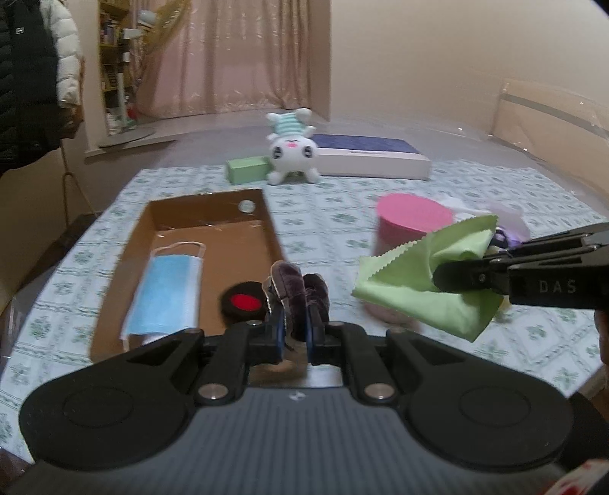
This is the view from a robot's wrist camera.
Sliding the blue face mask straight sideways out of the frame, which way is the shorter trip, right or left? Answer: left
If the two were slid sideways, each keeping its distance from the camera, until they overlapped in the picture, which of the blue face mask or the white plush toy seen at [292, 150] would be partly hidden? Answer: the white plush toy
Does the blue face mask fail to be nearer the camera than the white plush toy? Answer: no
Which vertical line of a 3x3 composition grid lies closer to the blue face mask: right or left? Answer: left
